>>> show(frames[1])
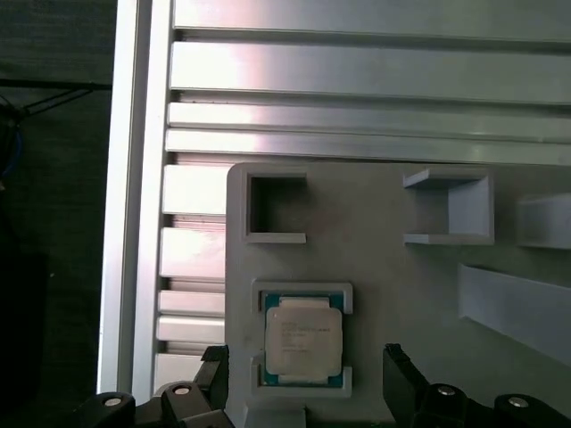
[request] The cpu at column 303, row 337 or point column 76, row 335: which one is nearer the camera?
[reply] The cpu at column 303, row 337 is the nearer one.
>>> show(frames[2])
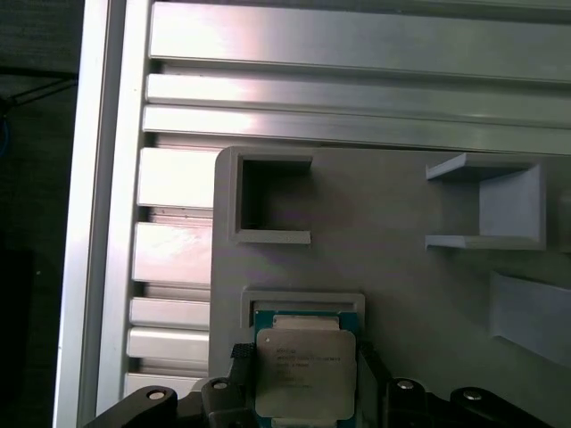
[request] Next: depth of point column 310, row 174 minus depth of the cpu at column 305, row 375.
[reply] Roughly 3.1cm farther from the camera.
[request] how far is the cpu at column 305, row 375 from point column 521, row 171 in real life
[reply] Looks like 12.5cm.
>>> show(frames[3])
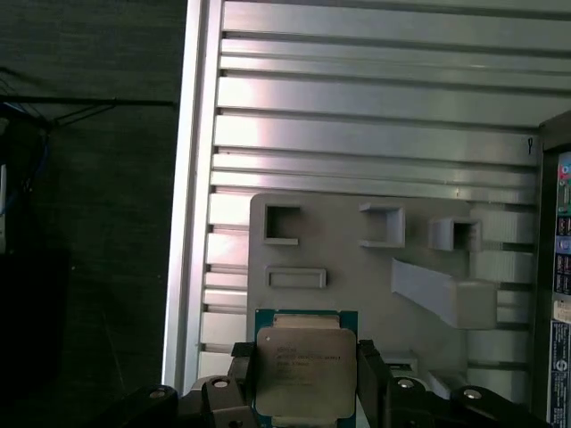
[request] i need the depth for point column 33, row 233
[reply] Around 120.1cm.
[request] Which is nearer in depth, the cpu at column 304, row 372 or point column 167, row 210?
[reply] Going with the cpu at column 304, row 372.
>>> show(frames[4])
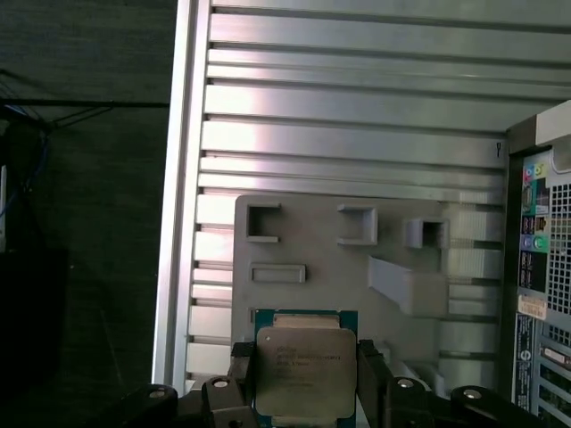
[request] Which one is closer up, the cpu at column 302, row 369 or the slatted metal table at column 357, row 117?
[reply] That's the cpu.
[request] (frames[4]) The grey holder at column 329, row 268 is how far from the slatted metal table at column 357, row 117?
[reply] They're about 16.5cm apart.
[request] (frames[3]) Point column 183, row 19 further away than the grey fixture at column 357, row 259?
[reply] Yes
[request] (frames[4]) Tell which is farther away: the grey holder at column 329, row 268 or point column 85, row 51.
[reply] Point column 85, row 51 is the farther one.
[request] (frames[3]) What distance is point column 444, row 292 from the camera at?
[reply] That's 21.7cm.
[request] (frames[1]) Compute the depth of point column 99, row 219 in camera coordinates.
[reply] Approximately 107.8cm.
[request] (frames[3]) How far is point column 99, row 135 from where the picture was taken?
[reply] Point column 99, row 135 sits about 122.1cm away.
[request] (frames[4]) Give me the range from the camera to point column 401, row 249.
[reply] Close to 37.1cm.
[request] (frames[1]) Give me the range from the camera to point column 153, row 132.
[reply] Around 22.6cm.
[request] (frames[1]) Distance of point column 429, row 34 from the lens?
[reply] Somewhere near 22.3cm.
